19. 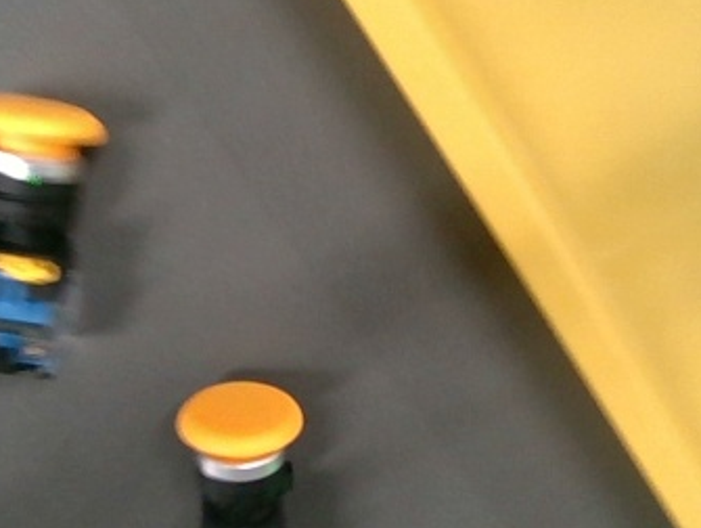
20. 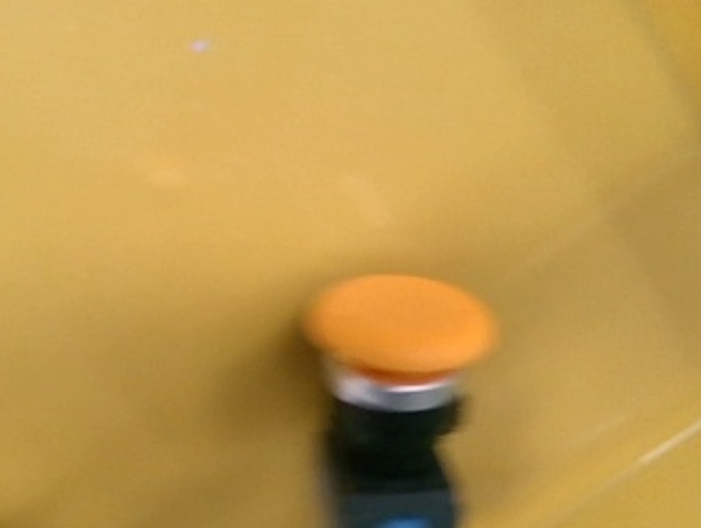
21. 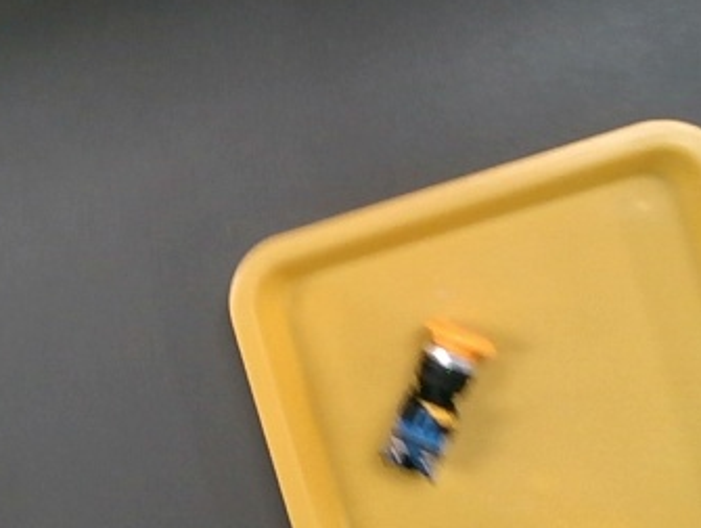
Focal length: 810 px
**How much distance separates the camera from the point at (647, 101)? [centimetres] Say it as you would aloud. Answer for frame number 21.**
forty-five centimetres

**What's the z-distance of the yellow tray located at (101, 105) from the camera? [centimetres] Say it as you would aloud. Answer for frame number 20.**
eighteen centimetres

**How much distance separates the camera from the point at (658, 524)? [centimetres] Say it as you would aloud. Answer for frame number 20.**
twenty-two centimetres

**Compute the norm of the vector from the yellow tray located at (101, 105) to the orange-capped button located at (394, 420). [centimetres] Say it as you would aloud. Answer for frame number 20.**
ten centimetres

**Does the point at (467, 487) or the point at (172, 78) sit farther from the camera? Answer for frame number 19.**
the point at (467, 487)

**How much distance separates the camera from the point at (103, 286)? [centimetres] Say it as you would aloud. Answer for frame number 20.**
nineteen centimetres

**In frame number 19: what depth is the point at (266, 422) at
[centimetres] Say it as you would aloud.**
twenty-six centimetres

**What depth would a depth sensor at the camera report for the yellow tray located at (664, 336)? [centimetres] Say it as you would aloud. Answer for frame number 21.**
forty-five centimetres

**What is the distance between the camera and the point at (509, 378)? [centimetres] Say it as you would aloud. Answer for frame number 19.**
twenty-nine centimetres

